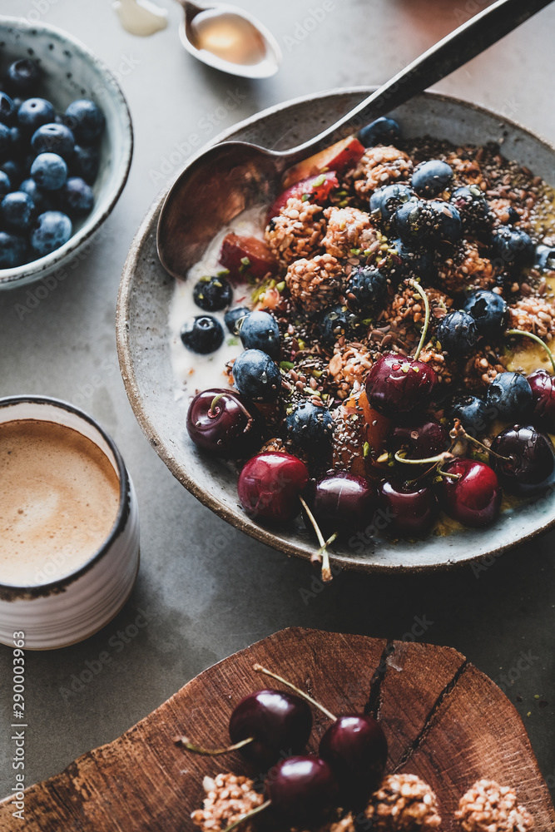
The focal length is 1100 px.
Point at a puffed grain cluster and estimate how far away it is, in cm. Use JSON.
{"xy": [295, 230], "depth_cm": 34.7}
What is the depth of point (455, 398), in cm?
34.1
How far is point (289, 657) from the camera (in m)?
0.313
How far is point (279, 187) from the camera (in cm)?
36.7
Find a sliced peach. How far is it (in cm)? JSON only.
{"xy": [326, 160], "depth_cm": 36.1}
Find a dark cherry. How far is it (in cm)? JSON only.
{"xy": [355, 754], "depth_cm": 29.4}
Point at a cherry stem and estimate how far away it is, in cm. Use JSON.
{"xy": [295, 689], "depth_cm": 30.5}
